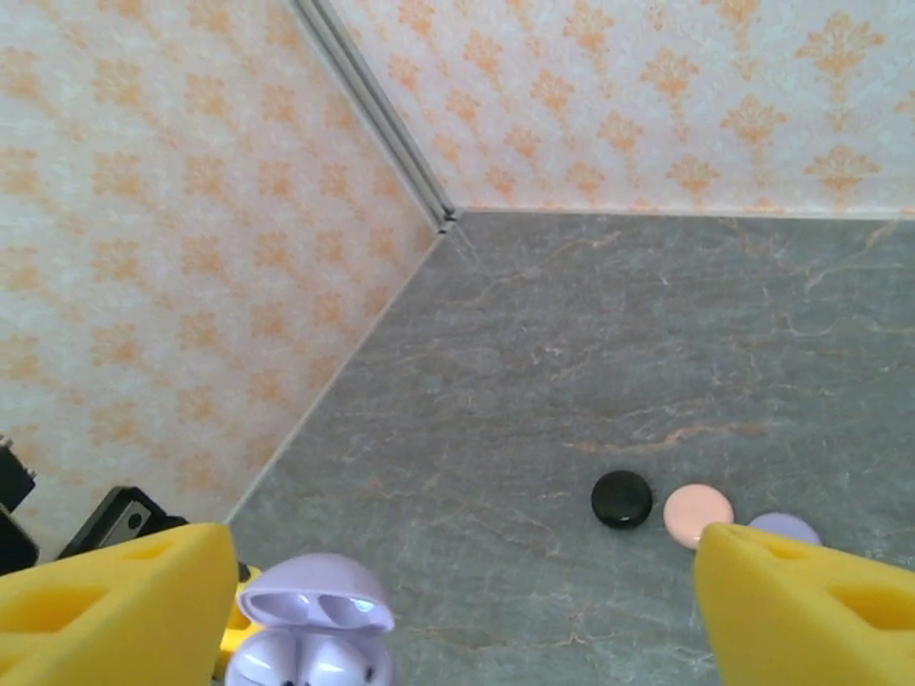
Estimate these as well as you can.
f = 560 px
Which thirds line would the black disc have to cross the centre of the frame to reach: right or left?
left
Would the NumPy slice img[:, img.shape[1] // 2:] include the black disc?
yes
